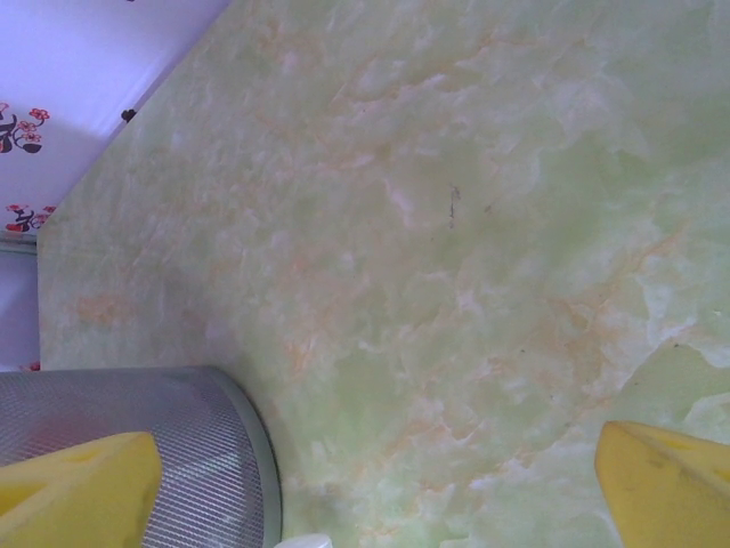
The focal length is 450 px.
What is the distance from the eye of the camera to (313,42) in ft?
1.171

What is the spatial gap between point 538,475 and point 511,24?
24.9 cm

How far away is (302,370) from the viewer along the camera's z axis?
13.31 inches

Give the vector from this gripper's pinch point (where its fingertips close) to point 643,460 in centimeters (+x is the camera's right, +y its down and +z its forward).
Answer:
(4.7, -0.4, -1.6)

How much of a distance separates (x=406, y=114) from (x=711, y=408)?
9.05 inches

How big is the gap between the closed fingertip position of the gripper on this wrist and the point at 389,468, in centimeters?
21.0

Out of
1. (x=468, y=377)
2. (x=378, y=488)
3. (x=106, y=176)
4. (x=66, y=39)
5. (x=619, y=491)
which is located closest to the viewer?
(x=619, y=491)

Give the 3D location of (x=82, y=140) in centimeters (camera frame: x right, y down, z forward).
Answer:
(-38.9, -18.2, 59.9)

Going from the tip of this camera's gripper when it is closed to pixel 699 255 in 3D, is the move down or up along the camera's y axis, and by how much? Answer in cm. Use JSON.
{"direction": "up", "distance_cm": 4.5}

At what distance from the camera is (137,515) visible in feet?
0.286

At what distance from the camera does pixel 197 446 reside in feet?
0.979

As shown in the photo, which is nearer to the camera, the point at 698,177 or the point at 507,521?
the point at 698,177

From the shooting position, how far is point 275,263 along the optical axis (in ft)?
1.200

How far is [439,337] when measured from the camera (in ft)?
0.881

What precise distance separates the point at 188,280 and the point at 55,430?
21.2 centimetres

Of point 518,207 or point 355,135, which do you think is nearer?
point 518,207

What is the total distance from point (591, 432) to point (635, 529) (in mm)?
149

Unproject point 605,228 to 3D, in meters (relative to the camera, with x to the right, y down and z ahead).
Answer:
(0.116, -0.023, 0.216)

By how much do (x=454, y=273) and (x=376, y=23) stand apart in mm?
192

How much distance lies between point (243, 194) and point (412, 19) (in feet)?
0.660

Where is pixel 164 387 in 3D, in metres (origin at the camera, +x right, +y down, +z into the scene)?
(-0.154, 0.085, 0.335)

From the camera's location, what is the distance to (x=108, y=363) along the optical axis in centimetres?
54.7

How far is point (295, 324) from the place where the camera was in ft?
1.136

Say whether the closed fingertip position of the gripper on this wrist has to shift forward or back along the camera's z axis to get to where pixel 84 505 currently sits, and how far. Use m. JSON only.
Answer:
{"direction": "back", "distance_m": 0.020}

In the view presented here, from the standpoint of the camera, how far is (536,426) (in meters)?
0.230

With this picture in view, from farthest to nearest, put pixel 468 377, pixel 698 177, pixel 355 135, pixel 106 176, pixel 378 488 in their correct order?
pixel 106 176
pixel 355 135
pixel 378 488
pixel 468 377
pixel 698 177
